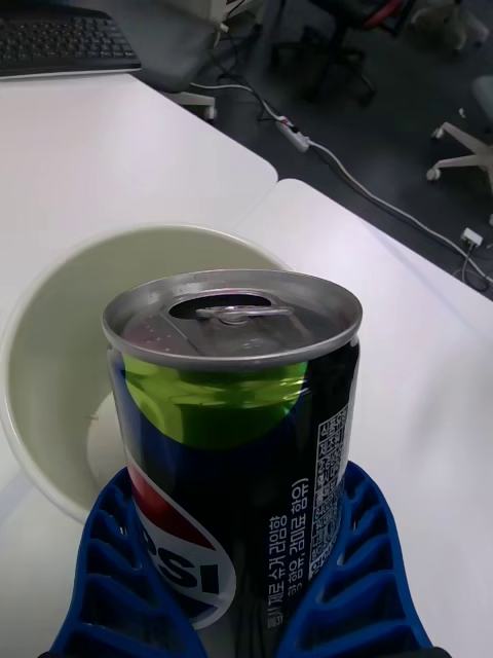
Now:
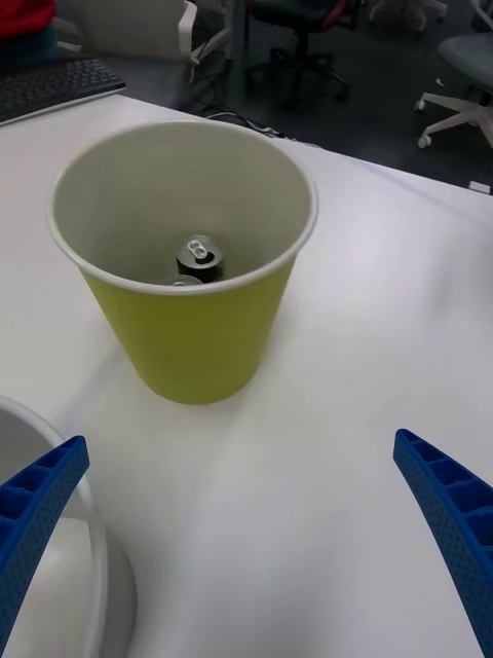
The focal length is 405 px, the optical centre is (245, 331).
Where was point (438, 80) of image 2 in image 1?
[461, 110]
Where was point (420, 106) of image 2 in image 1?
[438, 134]
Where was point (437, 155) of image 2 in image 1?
[441, 191]
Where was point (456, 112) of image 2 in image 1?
[471, 152]
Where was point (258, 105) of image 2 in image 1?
[278, 87]
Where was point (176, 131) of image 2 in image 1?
[191, 237]
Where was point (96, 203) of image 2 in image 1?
[73, 308]
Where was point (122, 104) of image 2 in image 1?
[133, 90]
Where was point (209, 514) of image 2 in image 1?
out of view
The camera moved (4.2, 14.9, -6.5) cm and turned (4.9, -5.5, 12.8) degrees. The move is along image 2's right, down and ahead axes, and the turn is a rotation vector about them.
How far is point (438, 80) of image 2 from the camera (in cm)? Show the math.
Same point in image 1: (461, 110)
Lens distortion: small
Corrected for the turn = (461, 110) rotated by (-4.9, 5.5, -12.8) degrees = (449, 97)
Disparity in y = 97 - 80 = 17 px
Pixels from centre = 97 - 331 = -234 px
Depth = (focal length · move down - pixels from centre · move ahead) / disparity = (405 · 14.9 - (-234) · (-6.5)) / 17 = (6034.5 - 1521) / 17 = 4513.5 / 17 = 265.5 cm
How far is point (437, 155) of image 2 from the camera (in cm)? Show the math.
Same point in image 1: (441, 191)
Lens distortion: small
Corrected for the turn = (441, 191) rotated by (-4.9, 5.5, -12.8) degrees = (451, 178)
Disparity in y = 178 - 155 = 23 px
Pixels from centre = 178 - 331 = -153 px
Depth = (focal length · move down - pixels from centre · move ahead) / disparity = (405 · 14.9 - (-153) · (-6.5)) / 23 = (6034.5 - 994.5) / 23 = 5040 / 23 = 219.1 cm
